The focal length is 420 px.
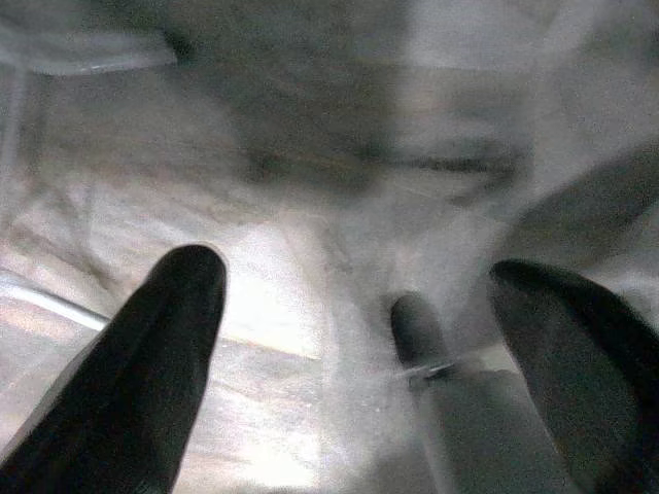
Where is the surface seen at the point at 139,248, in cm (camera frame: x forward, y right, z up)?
(65.3, -30.4, -0.2)

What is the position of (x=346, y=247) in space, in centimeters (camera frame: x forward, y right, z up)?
(67.6, 2.1, -0.1)

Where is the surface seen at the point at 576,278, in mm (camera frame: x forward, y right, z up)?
(78, 45, -6)

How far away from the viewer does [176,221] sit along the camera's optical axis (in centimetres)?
61.3

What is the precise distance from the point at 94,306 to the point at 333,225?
443 millimetres

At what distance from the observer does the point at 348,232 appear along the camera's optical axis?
67.1 centimetres

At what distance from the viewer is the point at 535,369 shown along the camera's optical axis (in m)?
0.085

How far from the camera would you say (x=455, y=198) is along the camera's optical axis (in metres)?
0.615

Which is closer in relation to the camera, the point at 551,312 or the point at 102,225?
the point at 551,312

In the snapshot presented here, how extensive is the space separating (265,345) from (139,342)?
57.6 centimetres

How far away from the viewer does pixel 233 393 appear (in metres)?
0.624

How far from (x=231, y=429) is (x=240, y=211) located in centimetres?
33.0

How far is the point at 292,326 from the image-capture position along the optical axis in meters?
0.617

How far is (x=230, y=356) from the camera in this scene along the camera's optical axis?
0.617m

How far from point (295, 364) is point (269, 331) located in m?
0.062

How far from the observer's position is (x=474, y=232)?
609 mm

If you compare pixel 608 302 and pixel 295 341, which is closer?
pixel 608 302

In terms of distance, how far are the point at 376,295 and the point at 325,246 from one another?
6.14 inches

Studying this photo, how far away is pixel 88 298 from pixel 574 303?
0.760m

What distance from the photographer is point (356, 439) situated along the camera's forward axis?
61.9cm
